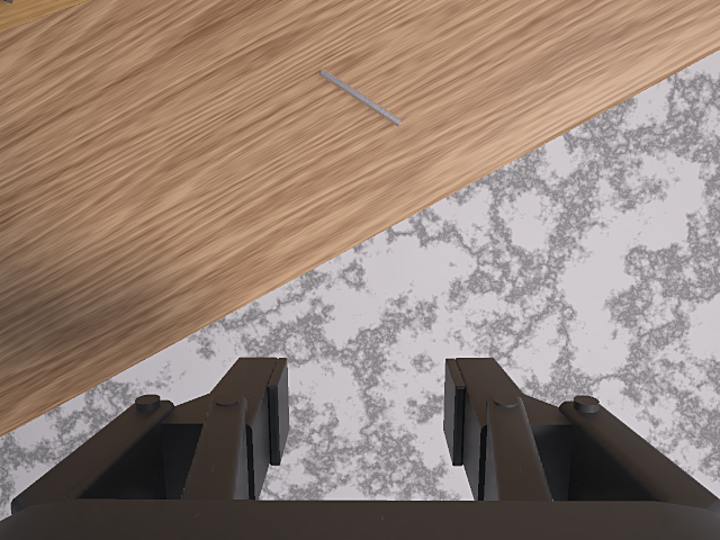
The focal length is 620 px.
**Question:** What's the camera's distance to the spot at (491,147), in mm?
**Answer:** 352 mm

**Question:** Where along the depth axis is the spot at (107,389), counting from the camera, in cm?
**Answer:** 113.3 cm

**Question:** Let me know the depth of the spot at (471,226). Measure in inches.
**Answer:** 42.9 in

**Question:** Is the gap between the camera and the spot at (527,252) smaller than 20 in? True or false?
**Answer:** false

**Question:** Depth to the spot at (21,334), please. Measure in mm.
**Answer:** 369 mm

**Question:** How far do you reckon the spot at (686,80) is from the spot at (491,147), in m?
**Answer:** 0.900 m

